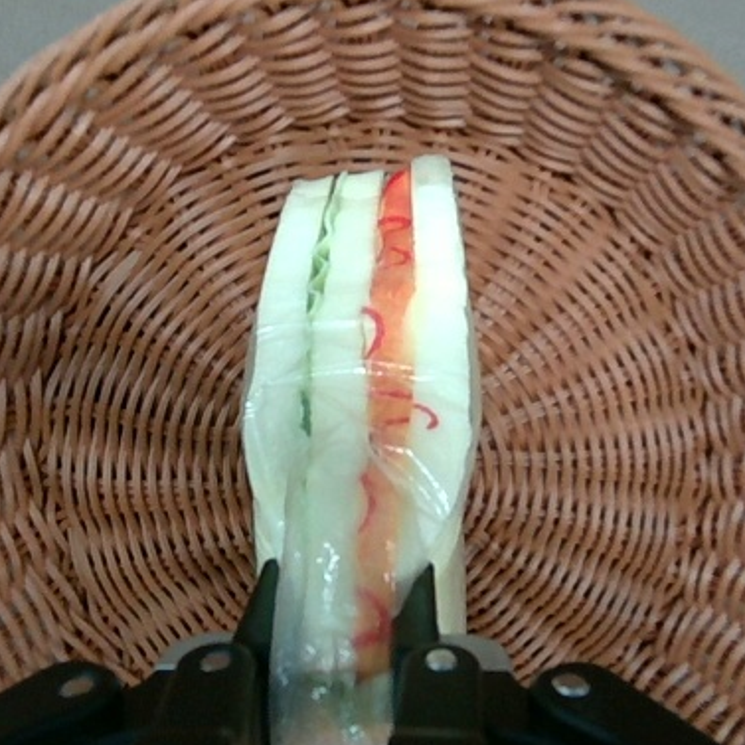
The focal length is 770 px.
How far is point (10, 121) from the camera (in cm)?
19.7
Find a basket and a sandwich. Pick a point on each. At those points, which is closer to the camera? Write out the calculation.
Basket: at (30, 406), depth ~ 24.4 cm
Sandwich: at (362, 406), depth ~ 15.7 cm
Comparison: 15.7 < 24.4
Answer: sandwich
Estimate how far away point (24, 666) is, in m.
0.24
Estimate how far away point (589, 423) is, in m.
0.25
